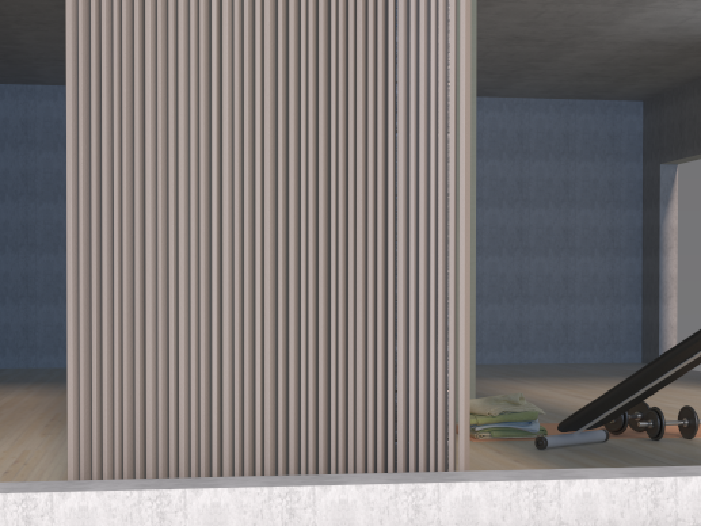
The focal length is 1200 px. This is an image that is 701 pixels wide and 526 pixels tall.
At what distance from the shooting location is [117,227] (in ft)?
10.7

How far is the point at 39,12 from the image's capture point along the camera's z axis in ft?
28.7

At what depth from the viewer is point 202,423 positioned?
3284 millimetres

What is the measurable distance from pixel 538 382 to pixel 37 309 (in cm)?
501

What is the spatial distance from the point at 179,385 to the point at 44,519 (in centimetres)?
51

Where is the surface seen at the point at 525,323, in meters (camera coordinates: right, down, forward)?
(1.83, 0.63, 12.53)

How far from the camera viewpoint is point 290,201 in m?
3.34

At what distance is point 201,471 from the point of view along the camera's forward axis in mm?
3281

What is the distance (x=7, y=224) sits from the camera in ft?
38.6

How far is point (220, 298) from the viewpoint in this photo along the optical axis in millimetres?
3331

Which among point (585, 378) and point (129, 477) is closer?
point (129, 477)

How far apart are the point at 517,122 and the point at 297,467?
31.6 feet

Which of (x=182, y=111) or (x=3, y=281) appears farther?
(x=3, y=281)

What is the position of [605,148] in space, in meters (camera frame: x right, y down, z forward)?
(2.68, -1.20, 12.70)

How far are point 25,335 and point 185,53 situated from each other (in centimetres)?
897

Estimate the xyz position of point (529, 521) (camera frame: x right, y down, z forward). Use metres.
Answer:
(0.48, 0.69, 3.20)

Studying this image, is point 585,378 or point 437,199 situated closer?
point 437,199

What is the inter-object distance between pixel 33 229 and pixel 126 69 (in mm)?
8873

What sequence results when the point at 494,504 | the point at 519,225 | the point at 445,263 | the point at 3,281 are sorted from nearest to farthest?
the point at 494,504 < the point at 445,263 < the point at 3,281 < the point at 519,225

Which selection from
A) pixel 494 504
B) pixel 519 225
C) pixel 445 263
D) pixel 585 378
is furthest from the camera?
pixel 519 225

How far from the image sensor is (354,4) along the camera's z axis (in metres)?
3.39

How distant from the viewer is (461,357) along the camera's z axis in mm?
3399

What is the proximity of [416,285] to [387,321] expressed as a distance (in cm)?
13
